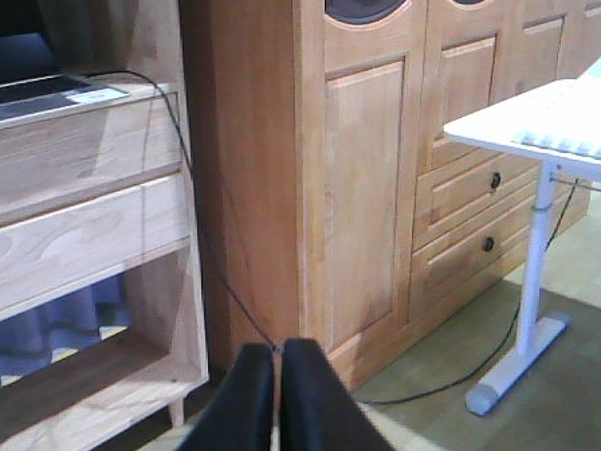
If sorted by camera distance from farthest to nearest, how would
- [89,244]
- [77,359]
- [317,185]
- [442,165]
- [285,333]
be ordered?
[442,165] > [77,359] > [285,333] > [317,185] > [89,244]

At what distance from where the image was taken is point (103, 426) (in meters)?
1.317

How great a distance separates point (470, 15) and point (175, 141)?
769mm

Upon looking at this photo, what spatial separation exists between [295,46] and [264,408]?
1.104 metres

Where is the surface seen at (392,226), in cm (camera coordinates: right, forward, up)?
(20.9, 152.5, -0.2)

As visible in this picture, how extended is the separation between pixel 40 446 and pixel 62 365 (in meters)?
0.255

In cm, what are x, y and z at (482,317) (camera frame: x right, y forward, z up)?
(50.6, 188.6, -25.7)

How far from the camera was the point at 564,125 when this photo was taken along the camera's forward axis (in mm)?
1221

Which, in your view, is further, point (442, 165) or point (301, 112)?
point (442, 165)

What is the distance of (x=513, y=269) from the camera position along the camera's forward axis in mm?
2158

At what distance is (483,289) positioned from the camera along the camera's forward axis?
2.015 metres

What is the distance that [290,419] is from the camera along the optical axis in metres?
0.095

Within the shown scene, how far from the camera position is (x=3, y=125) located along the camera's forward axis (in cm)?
95.2

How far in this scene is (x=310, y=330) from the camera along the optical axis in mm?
1374

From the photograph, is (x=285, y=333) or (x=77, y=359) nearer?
(x=285, y=333)

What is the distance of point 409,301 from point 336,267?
0.364 meters

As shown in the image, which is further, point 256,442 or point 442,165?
point 442,165

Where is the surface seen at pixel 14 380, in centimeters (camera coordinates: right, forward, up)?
(-66.1, 152.4, -35.8)

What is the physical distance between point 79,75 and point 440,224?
951 millimetres

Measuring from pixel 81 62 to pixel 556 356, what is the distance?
4.405ft

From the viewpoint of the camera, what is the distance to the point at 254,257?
1416 millimetres

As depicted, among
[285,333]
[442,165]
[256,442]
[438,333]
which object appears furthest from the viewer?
[438,333]

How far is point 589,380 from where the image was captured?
1.637 m
